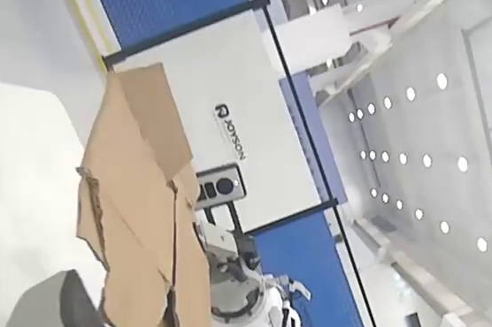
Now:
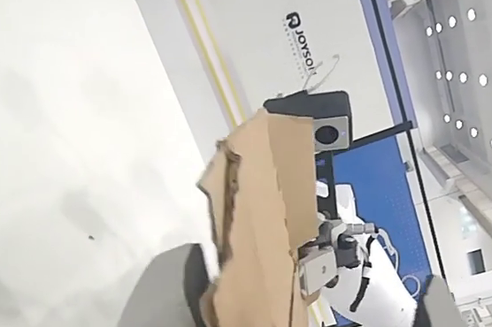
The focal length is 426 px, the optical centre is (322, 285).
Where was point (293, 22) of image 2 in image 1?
[222, 112]
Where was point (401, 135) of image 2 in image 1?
[328, 211]
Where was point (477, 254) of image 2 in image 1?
[413, 317]
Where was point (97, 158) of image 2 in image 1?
[14, 253]
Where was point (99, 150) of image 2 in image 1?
[16, 245]
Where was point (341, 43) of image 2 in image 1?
[268, 130]
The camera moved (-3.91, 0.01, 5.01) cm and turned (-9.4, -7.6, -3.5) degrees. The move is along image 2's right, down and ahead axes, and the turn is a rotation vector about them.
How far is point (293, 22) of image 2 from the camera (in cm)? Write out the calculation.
Same point in image 1: (222, 112)
Lens distortion: too large to triangulate
Estimated depth ≈ 261.5 cm
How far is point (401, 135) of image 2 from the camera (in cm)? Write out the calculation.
Same point in image 1: (328, 211)
Lens distortion: small
Without the rotation = (328, 211) rotated by (9.4, 7.6, 3.5) degrees = (394, 137)
Parallax in x = 394 - 401 = -7 px, too small to triangulate
Estimated depth ≈ 287.7 cm
